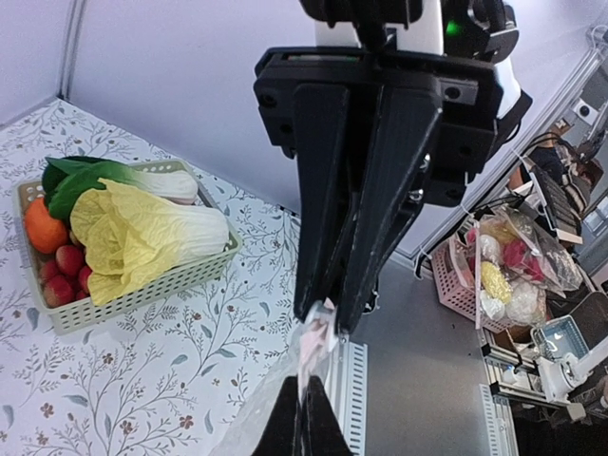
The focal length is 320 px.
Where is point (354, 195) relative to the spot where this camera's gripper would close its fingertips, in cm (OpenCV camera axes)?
(1.9, -6.2, 2.2)

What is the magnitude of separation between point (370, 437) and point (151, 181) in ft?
1.637

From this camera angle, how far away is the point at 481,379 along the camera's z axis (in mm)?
613

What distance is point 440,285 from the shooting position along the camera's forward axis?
2.488 feet

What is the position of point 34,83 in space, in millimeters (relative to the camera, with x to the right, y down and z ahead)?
(-604, -319, 515)

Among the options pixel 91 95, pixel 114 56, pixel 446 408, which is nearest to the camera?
pixel 446 408

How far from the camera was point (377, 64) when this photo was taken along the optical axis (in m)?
0.111

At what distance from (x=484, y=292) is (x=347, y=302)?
0.717 metres

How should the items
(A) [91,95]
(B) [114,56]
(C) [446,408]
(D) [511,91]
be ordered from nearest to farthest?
(D) [511,91] → (C) [446,408] → (B) [114,56] → (A) [91,95]

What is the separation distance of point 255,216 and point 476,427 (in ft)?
2.096

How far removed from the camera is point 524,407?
2.058 ft

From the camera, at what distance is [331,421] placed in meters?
0.067

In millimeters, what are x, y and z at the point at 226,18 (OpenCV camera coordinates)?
(-142, -394, 527)

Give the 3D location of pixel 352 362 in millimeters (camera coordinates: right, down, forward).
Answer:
(87, 231, 501)

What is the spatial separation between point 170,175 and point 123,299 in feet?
0.654

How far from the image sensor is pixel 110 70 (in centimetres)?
60.7

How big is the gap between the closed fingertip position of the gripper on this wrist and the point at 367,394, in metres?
0.448

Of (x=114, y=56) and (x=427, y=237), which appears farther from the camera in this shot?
(x=427, y=237)

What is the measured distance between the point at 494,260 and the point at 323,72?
0.745m

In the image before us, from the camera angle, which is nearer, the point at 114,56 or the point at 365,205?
the point at 365,205

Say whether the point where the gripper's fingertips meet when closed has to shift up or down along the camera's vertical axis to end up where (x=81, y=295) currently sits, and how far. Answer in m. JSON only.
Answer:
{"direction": "down", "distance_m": 0.035}

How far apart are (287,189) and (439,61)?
25.08 inches

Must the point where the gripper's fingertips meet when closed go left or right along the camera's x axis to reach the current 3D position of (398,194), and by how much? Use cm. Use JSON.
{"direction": "right", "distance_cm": 2.9}

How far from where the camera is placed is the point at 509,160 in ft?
1.983

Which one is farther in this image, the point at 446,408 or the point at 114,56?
the point at 114,56

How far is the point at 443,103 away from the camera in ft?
0.362

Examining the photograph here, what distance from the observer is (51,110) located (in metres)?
0.554
